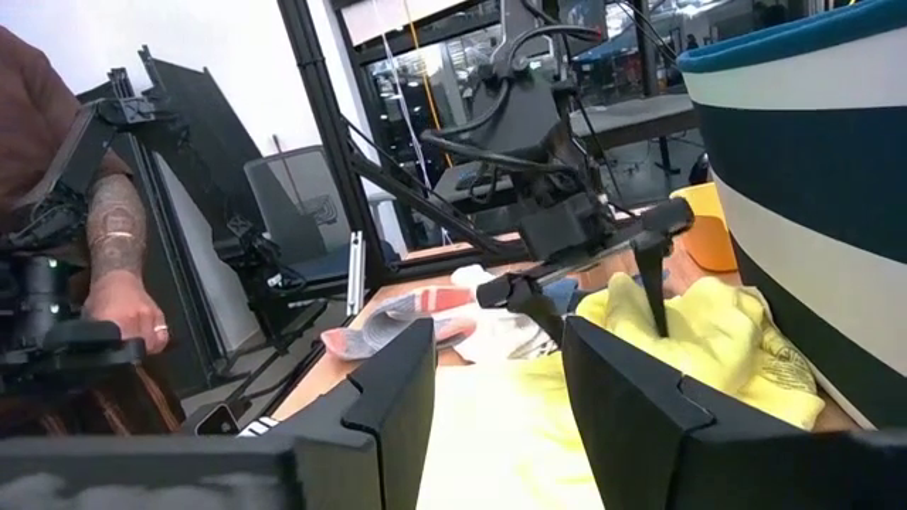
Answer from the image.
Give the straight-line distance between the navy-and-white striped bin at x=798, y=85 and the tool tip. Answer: roughly 7.2 inches
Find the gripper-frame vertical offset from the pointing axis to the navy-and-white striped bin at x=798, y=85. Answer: 2.2 inches up
